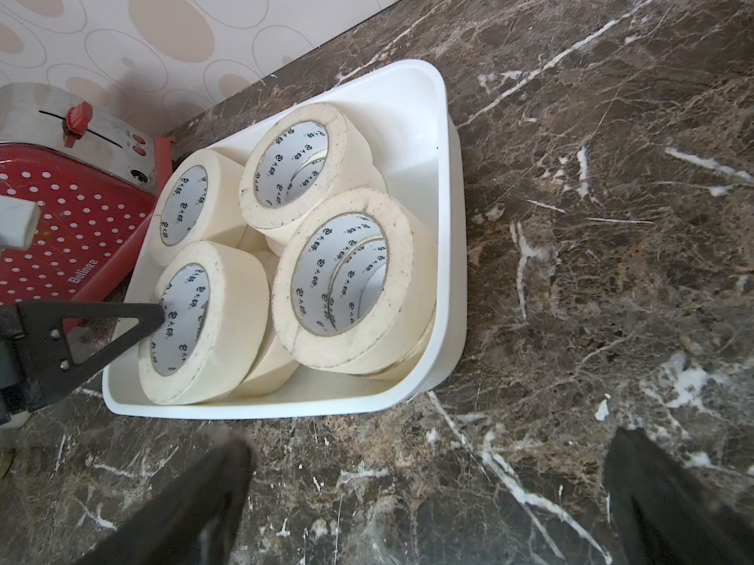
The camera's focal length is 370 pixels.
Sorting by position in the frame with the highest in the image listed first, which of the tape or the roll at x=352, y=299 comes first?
the tape
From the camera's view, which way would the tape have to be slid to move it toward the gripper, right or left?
right
